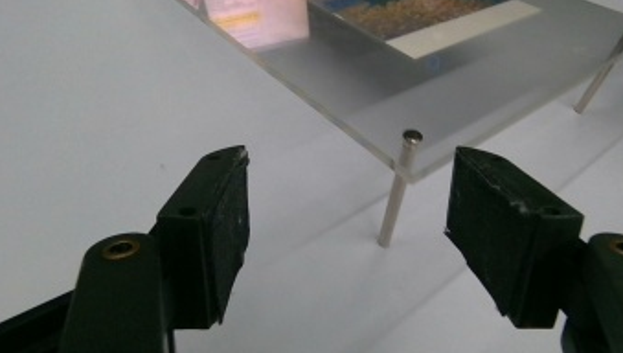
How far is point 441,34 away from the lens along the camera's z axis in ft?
0.764

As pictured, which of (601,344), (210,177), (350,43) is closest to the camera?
(601,344)

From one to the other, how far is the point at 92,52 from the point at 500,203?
0.862 feet

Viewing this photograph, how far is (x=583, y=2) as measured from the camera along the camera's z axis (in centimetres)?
27.9

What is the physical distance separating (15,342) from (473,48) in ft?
0.778

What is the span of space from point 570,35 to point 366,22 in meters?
0.131

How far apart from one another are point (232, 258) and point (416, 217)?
0.148m

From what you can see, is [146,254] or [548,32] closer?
[146,254]

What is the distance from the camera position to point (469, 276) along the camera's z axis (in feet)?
0.650

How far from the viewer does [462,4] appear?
26.5 centimetres

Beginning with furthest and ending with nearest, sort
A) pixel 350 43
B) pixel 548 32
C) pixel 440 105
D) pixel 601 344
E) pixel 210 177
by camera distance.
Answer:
pixel 548 32 > pixel 350 43 > pixel 440 105 > pixel 210 177 > pixel 601 344

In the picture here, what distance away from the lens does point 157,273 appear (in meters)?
0.065

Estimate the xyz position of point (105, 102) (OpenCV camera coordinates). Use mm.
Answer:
(-118, -43, 232)

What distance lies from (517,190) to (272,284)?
0.126 metres

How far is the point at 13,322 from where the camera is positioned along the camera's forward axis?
6.4 centimetres

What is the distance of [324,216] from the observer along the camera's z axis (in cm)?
20.8

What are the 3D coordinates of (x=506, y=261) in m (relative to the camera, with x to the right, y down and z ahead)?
(0.040, 0.017, 0.080)

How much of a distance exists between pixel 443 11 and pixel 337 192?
141mm

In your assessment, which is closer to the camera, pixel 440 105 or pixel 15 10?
pixel 440 105

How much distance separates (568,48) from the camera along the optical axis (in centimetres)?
23.5

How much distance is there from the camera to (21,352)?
0.064 m

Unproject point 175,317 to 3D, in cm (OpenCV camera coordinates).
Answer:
(-2.6, 2.7, 7.7)

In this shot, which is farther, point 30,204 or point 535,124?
point 535,124
